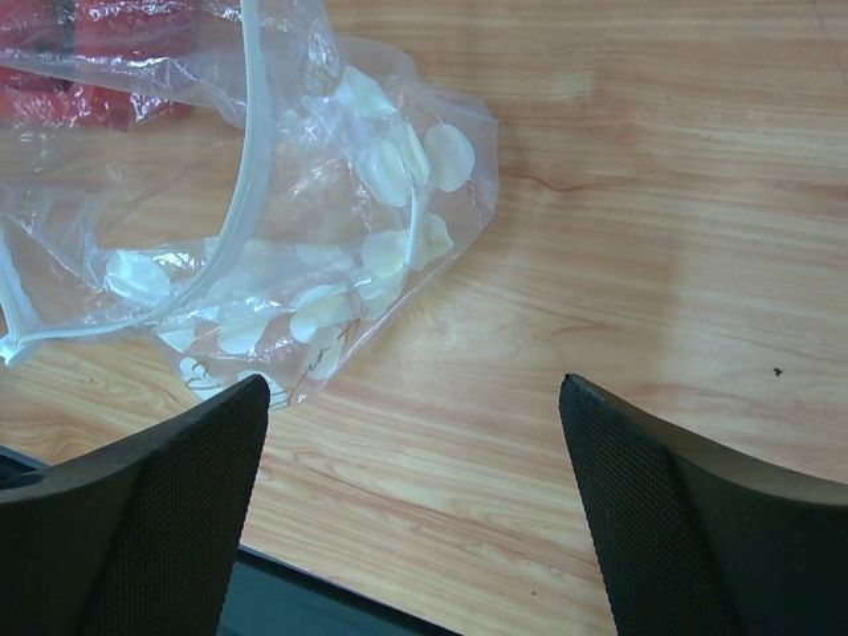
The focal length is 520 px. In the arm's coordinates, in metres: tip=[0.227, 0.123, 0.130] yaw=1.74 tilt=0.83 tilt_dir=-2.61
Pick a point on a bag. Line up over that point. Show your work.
Bag: pixel (354, 171)
Spot straight below the gripper: (502, 333)
Gap right in the image ≈ -0.050 m
Gap up in the image ≈ 0.074 m
Image right, in the arm's axes = (cos(yaw), sin(yaw)) = (cos(1.74), sin(1.74)) = (-0.168, 0.986)
Image up, in the arm's axes = (-sin(yaw), cos(yaw)) = (-0.986, -0.168)
Move = gap right × image right + gap up × image up = -0.050 × (-0.168, 0.986) + 0.074 × (-0.986, -0.168) = (-0.065, -0.062) m
New position = tip + move = (0.227, 0.123) + (-0.065, -0.062) = (0.162, 0.061) m
Distance to move = √((-0.065)² + (-0.062)²) = 0.090 m
Lined up before moving (within 0.02 m)? 0.090 ≥ 0.02, so no
